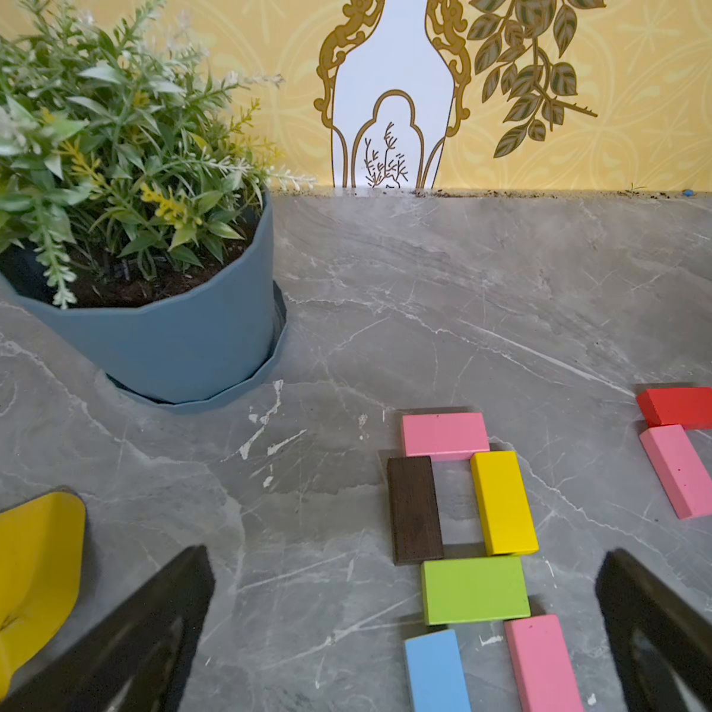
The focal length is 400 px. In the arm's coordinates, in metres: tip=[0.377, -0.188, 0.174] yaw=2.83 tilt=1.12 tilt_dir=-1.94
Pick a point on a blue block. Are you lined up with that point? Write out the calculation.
Blue block: pixel (443, 688)
Going straight down, the gripper lands at: (361, 623)
Gap right in the picture ≈ 0.042 m
Gap up in the picture ≈ -0.027 m
Picture right, in the arm's axes = (cos(yaw), sin(yaw)) = (cos(2.83), sin(2.83)) = (-0.952, 0.307)
Picture up, in the arm's axes = (-sin(yaw), cos(yaw)) = (-0.307, -0.952)
Move = gap right × picture right + gap up × picture up = 0.042 × (-0.952, 0.307) + (-0.027) × (-0.307, -0.952) = (-0.032, 0.039) m
Target = tip + move = (0.377, -0.188) + (-0.032, 0.039) = (0.345, -0.149) m
Distance to move = √((-0.032)² + 0.039²) = 0.050 m
Lined up (within 0.02 m)? 0.050 ≥ 0.02, so no
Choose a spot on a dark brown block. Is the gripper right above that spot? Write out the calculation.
Dark brown block: pixel (415, 523)
Going straight down, the gripper lands at: (361, 623)
Gap right in the picture ≈ 0.030 m
Gap up in the picture ≈ 0.048 m
Picture right, in the arm's axes = (cos(yaw), sin(yaw)) = (cos(2.83), sin(2.83)) = (-0.952, 0.307)
Picture up, in the arm's axes = (-sin(yaw), cos(yaw)) = (-0.307, -0.952)
Move = gap right × picture right + gap up × picture up = 0.030 × (-0.952, 0.307) + 0.048 × (-0.307, -0.952) = (-0.043, -0.036) m
Target = tip + move = (0.377, -0.188) + (-0.043, -0.036) = (0.334, -0.224) m
Distance to move = √((-0.043)² + (-0.036)²) = 0.056 m
Lined up (within 0.02 m)? 0.056 ≥ 0.02, so no
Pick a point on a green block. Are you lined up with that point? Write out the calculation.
Green block: pixel (471, 589)
Going straight down, the gripper lands at: (361, 623)
Gap right in the picture ≈ 0.061 m
Gap up in the picture ≈ 0.015 m
Picture right, in the arm's axes = (cos(yaw), sin(yaw)) = (cos(2.83), sin(2.83)) = (-0.952, 0.307)
Picture up, in the arm's axes = (-sin(yaw), cos(yaw)) = (-0.307, -0.952)
Move = gap right × picture right + gap up × picture up = 0.061 × (-0.952, 0.307) + 0.015 × (-0.307, -0.952) = (-0.063, 0.004) m
Target = tip + move = (0.377, -0.188) + (-0.063, 0.004) = (0.314, -0.184) m
Distance to move = √((-0.063)² + 0.004²) = 0.063 m
Lined up (within 0.02 m)? 0.063 ≥ 0.02, so no
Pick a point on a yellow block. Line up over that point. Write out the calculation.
Yellow block: pixel (502, 500)
Going straight down, the gripper lands at: (361, 623)
Gap right in the picture ≈ 0.087 m
Gap up in the picture ≈ 0.063 m
Picture right, in the arm's axes = (cos(yaw), sin(yaw)) = (cos(2.83), sin(2.83)) = (-0.952, 0.307)
Picture up, in the arm's axes = (-sin(yaw), cos(yaw)) = (-0.307, -0.952)
Move = gap right × picture right + gap up × picture up = 0.087 × (-0.952, 0.307) + 0.063 × (-0.307, -0.952) = (-0.102, -0.033) m
Target = tip + move = (0.377, -0.188) + (-0.102, -0.033) = (0.275, -0.221) m
Distance to move = √((-0.102)² + (-0.033)²) = 0.107 m
Lined up before the move (within 0.02 m)? 0.107 ≥ 0.02, so no
